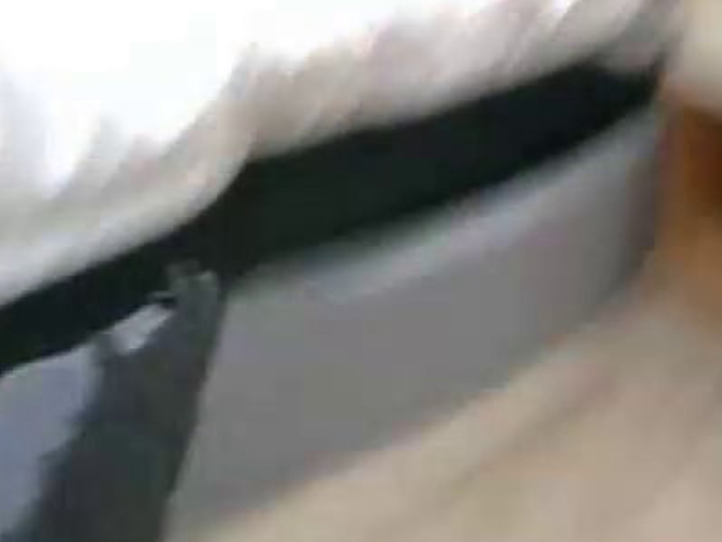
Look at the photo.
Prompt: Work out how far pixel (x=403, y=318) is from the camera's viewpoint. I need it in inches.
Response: 44

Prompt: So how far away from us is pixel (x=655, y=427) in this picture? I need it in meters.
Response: 1.24

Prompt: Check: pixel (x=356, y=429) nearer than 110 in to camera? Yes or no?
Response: yes

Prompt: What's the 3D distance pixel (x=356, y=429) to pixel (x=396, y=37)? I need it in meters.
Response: 0.36

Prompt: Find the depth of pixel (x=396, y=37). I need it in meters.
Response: 1.02

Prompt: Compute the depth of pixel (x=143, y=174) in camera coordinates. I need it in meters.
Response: 0.83

